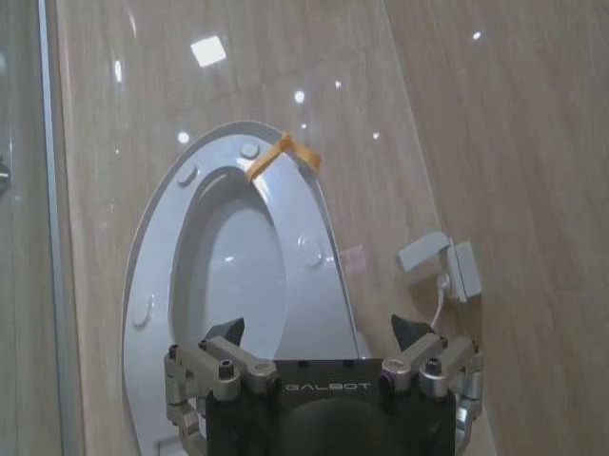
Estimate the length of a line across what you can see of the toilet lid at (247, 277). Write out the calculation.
Real span ≈ 36.7 cm
Opposite edges: (124, 306), (337, 257)
Span in the image = √((337 - 124)² + (306 - 257)²) = 219 px
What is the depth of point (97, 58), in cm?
99.2
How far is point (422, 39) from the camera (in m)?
0.701
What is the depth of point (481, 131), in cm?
53.9
